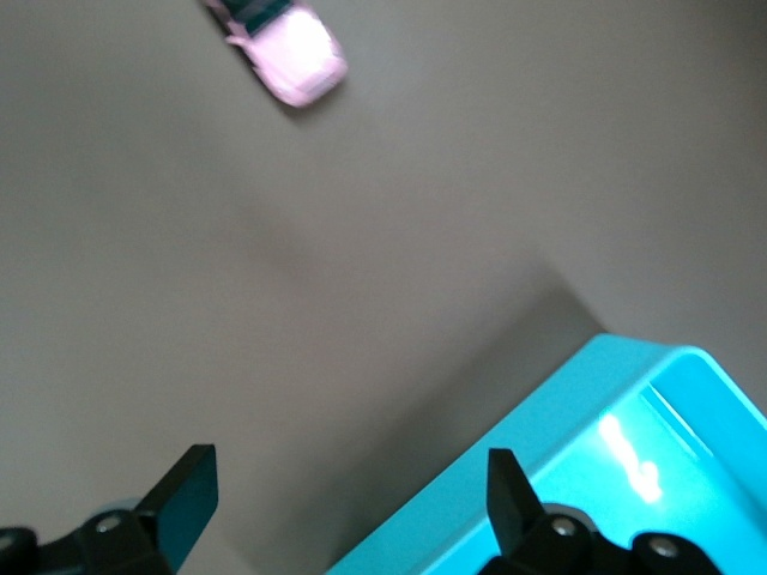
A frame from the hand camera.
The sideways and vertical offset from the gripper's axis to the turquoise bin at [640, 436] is 211 millimetres to the right and 78 millimetres down.
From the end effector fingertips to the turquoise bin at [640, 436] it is 292 millimetres.
